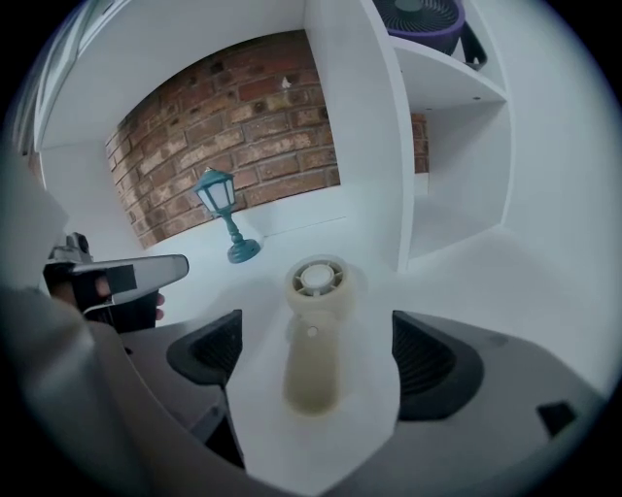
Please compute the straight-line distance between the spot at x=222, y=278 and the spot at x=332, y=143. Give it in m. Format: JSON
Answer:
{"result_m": 0.437}
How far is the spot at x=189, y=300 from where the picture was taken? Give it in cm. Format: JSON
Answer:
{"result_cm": 21.9}
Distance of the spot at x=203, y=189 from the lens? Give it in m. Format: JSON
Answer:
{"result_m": 0.210}
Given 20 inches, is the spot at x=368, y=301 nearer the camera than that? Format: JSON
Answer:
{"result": true}
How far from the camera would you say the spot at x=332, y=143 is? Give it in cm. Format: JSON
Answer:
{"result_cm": 36.4}
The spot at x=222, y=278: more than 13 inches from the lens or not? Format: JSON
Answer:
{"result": false}
